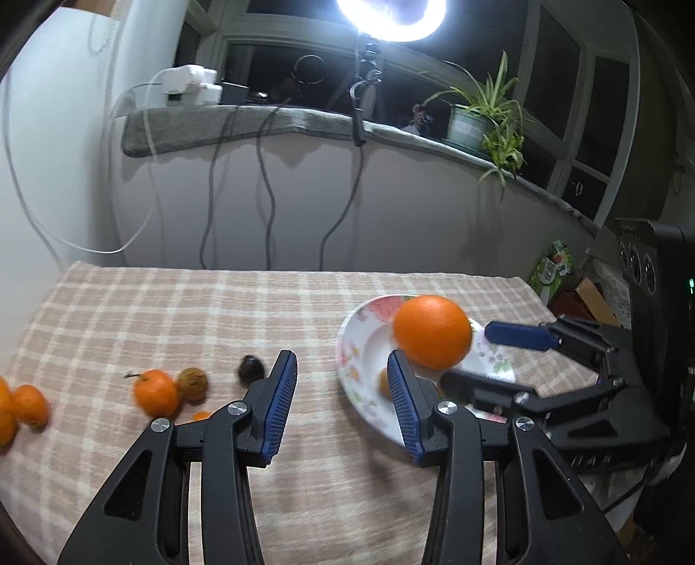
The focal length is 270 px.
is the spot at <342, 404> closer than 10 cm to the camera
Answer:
No.
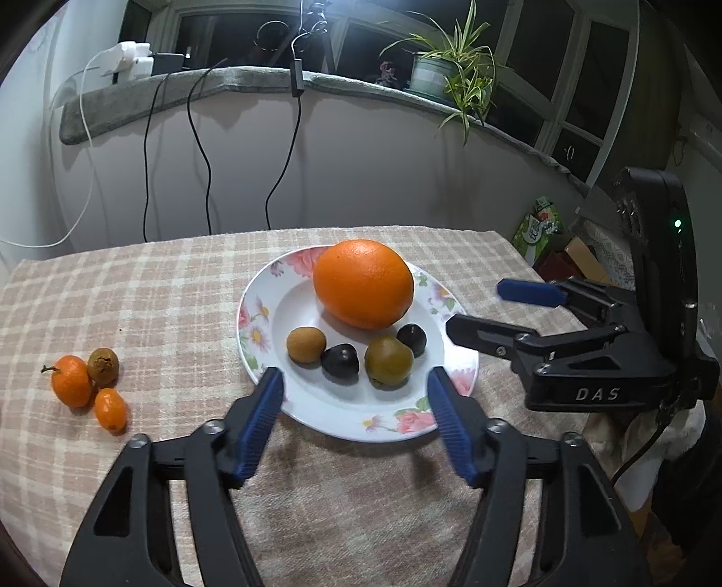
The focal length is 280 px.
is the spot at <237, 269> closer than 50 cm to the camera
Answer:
Yes.
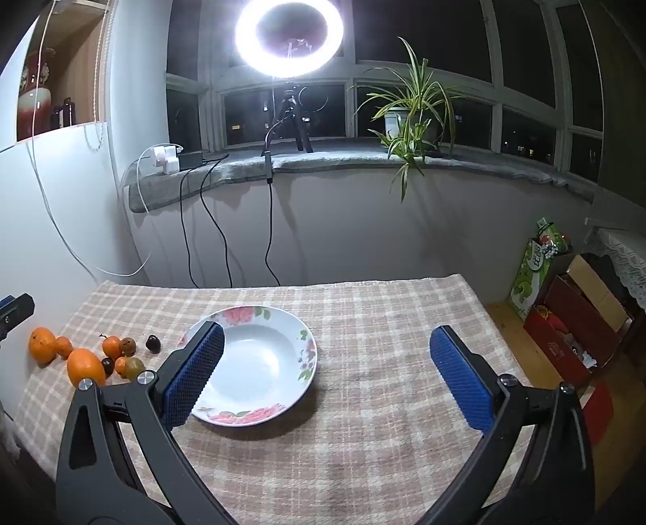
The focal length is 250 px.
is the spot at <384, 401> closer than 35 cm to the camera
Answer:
Yes.
